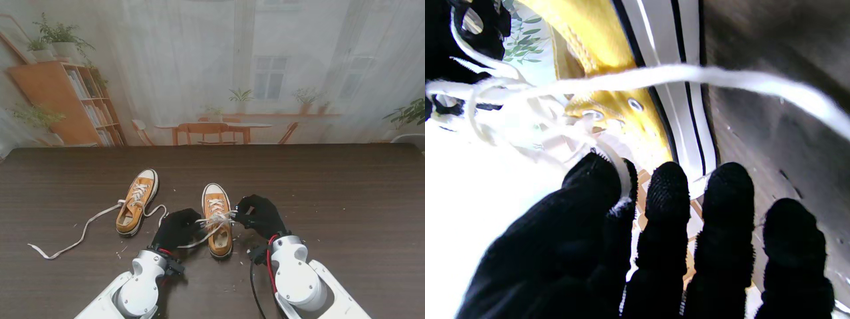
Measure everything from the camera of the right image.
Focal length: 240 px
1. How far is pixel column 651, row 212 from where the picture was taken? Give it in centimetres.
10.1 cm
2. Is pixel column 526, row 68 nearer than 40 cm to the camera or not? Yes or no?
no
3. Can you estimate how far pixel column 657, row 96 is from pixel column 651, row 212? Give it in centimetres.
5.5 cm
